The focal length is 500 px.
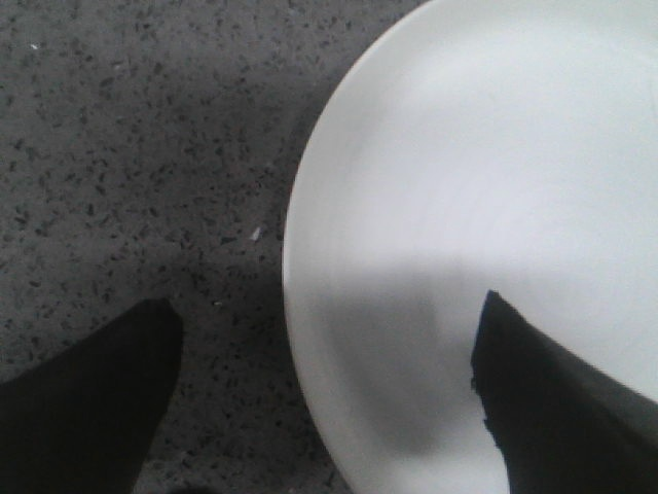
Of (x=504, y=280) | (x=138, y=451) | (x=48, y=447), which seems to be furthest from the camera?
(x=504, y=280)

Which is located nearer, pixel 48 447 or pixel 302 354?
pixel 48 447

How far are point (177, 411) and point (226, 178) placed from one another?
2.73 inches

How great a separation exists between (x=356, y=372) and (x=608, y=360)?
83 mm

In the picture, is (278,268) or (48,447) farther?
(278,268)

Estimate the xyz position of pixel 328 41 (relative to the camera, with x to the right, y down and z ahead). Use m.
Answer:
(0.000, -0.060, 0.167)

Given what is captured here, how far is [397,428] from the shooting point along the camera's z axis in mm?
150

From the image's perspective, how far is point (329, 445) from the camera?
0.135 meters

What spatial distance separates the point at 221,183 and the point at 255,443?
0.253 ft

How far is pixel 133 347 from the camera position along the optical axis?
9.1cm

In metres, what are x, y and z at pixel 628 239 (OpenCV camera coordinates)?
(0.100, 0.005, 0.170)

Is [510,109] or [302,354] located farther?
[510,109]

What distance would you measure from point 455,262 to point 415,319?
0.87 inches

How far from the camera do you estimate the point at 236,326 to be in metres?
0.150

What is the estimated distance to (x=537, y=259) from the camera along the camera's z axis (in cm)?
16.4

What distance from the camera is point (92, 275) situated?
0.483 feet

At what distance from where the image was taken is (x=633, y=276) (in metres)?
0.168

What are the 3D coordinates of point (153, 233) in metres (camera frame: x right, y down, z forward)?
(-0.053, 0.003, 0.151)

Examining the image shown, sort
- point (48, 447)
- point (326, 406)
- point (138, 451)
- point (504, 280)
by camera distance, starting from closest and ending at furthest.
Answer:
point (48, 447)
point (138, 451)
point (326, 406)
point (504, 280)

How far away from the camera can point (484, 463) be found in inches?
5.98

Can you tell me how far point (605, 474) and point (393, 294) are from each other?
0.298ft

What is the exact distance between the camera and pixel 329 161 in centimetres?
14.4

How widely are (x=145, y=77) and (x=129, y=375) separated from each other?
10.1 centimetres
